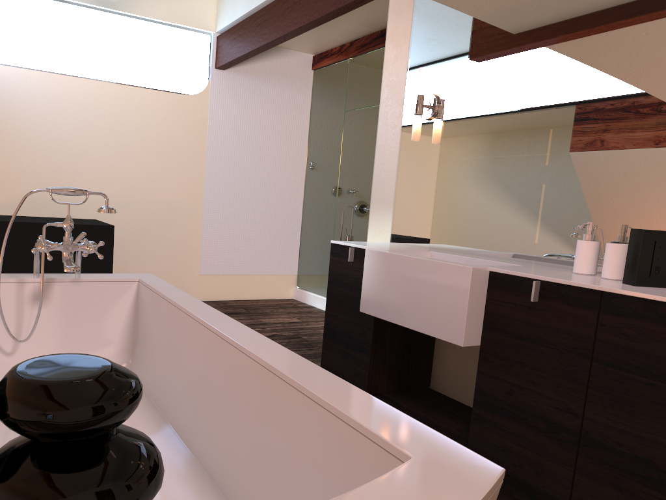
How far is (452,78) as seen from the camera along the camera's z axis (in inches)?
103

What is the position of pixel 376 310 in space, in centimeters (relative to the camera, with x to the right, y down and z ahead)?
(18, 15, 232)

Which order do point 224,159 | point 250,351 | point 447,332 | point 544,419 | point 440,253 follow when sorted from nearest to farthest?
point 250,351 < point 544,419 < point 447,332 < point 440,253 < point 224,159

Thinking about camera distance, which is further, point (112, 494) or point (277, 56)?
point (277, 56)

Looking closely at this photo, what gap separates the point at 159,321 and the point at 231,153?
3721 millimetres

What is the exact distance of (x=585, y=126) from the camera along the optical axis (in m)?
2.03

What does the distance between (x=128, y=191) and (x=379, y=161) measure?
9.56 ft

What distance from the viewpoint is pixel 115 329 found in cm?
238

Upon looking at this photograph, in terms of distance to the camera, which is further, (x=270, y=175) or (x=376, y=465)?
(x=270, y=175)

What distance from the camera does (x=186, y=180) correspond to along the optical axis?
5391mm

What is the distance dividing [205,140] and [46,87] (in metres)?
1.37

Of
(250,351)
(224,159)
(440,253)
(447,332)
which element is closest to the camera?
(250,351)

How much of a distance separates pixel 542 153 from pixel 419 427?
153 cm

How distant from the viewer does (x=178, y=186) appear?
5358 mm

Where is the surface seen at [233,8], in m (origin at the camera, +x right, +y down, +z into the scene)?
(-0.87, -2.29, 5.01)

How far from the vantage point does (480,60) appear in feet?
8.11

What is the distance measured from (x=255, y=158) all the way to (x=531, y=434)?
4.47 meters

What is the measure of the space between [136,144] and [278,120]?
142cm

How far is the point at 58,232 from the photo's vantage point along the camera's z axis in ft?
12.7

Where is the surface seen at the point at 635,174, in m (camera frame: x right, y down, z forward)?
(0.98, -0.32, 1.86)

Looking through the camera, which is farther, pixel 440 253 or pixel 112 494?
pixel 440 253

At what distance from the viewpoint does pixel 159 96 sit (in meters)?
5.18

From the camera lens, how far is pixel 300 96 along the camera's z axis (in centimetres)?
587
